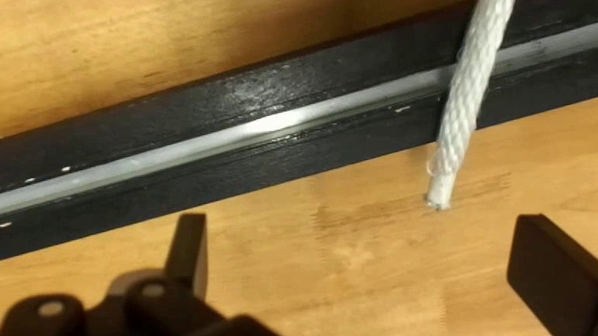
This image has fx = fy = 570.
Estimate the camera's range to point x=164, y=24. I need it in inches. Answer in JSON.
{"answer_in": 13.1}

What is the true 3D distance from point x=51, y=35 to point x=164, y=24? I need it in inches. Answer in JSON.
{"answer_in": 2.7}

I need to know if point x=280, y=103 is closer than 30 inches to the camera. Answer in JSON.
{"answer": true}

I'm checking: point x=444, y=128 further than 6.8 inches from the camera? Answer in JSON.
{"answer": true}

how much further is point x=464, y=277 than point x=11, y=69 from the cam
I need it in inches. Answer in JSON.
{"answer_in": 3.8}

